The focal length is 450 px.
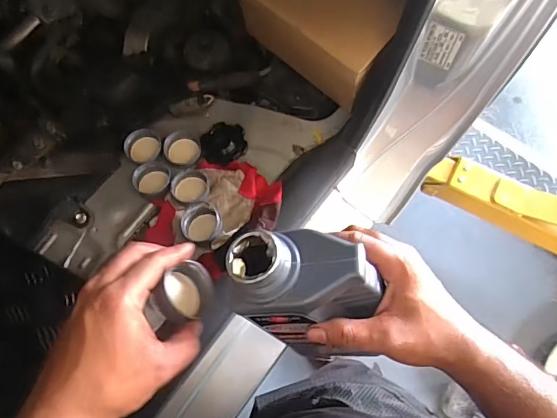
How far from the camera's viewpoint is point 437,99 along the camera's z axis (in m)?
0.560

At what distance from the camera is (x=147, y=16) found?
723 mm

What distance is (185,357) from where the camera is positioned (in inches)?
12.94

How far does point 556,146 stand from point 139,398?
6.181ft

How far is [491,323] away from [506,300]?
0.277 feet

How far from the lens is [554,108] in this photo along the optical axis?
1769mm

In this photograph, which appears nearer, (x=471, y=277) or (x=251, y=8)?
(x=251, y=8)

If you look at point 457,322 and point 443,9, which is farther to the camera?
point 443,9

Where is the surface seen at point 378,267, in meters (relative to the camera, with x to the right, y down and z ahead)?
(0.079, 0.047, 0.363)

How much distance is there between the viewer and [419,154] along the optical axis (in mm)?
609

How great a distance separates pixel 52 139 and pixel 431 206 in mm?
1124

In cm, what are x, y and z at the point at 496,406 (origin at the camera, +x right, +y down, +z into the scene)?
(16.3, 14.8, 34.8)

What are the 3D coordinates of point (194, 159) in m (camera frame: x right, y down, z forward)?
(-0.116, -0.068, 0.610)

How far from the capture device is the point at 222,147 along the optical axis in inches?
23.95

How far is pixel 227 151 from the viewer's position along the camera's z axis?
0.608 m

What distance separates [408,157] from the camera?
609mm

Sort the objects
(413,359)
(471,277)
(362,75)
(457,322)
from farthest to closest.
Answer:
1. (471,277)
2. (362,75)
3. (457,322)
4. (413,359)

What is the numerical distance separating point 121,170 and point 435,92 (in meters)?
0.420

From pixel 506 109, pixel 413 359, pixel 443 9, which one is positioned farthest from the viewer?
pixel 506 109

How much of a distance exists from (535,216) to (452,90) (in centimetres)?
85.3

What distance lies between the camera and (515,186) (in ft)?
4.099

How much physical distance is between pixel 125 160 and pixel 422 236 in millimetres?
1050

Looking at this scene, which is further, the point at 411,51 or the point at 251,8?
the point at 251,8
